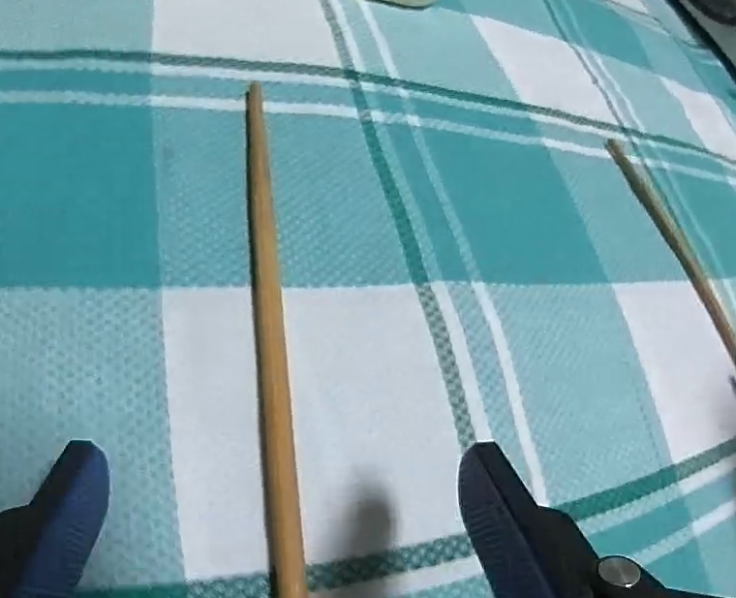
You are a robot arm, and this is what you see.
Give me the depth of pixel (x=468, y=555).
14.4 cm.
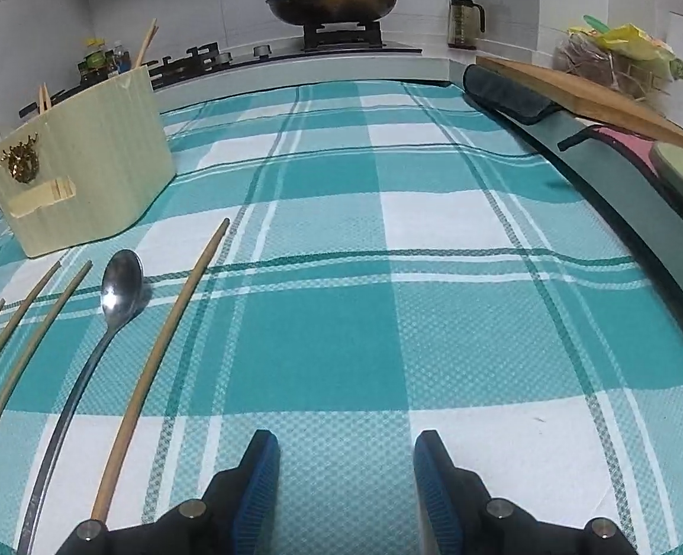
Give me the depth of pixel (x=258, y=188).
27.9 cm.
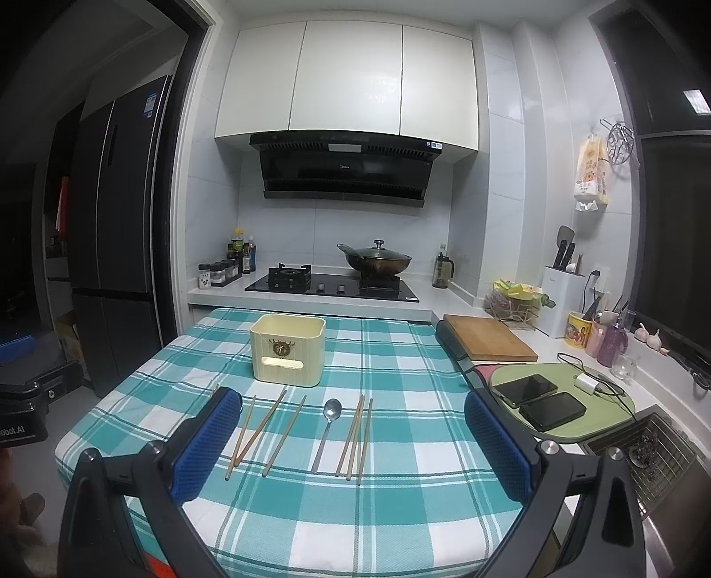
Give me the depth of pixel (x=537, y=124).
75.0 cm.
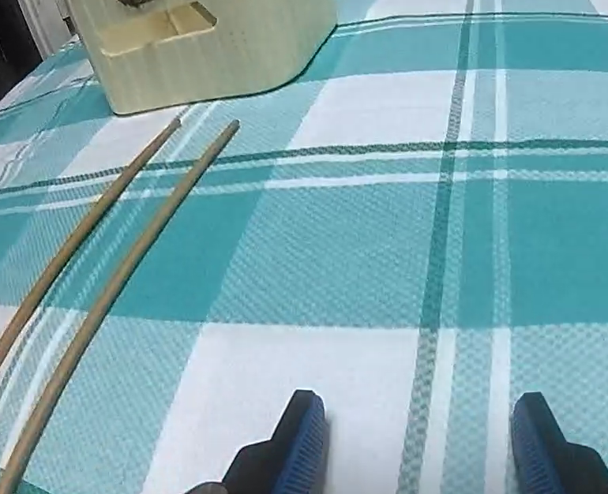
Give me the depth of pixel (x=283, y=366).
14.8 cm.
